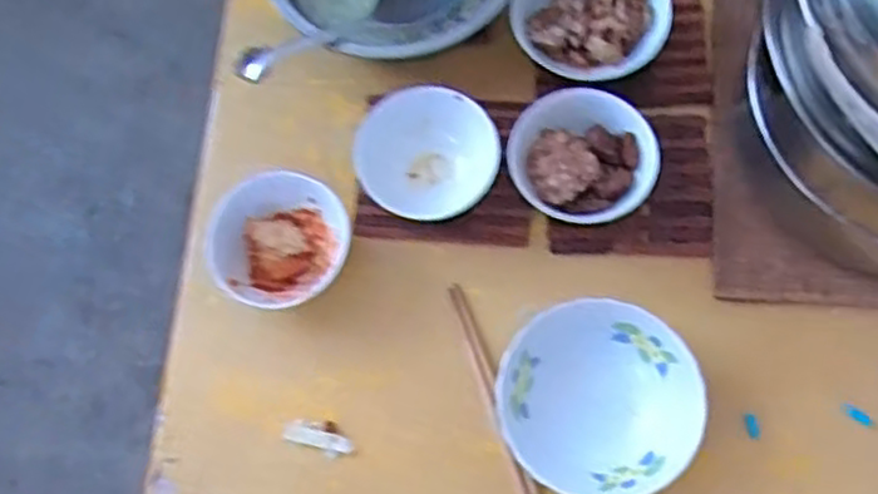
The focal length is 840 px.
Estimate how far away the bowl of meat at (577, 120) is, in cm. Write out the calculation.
Opposite edges: (506, 158), (661, 158)
True size ≈ 12.6 cm
Size in pixels = 661 - 506 = 155 px
Depth = focal length * true size / size in pixels = 840 * 12.6 / 155 = 68.3 cm
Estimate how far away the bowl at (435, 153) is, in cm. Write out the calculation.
Opposite edges: (351, 153), (502, 153)
True size ≈ 12.4 cm
Size in pixels = 502 - 351 = 151 px
Depth = focal length * true size / size in pixels = 840 * 12.4 / 151 = 69.0 cm
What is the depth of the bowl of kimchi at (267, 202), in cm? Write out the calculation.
Opposite edges: (204, 239), (351, 239)
True size ≈ 12.0 cm
Size in pixels = 351 - 204 = 147 px
Depth = focal length * true size / size in pixels = 840 * 12.0 / 147 = 68.6 cm
